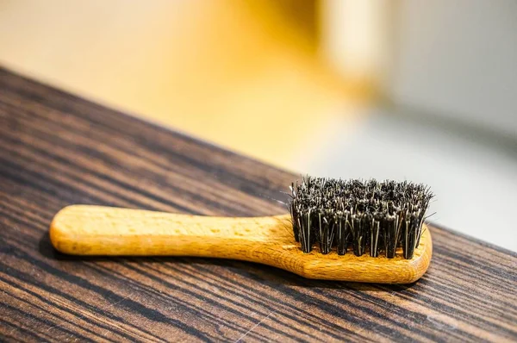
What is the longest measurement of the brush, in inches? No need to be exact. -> 6
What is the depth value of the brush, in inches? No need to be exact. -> 16
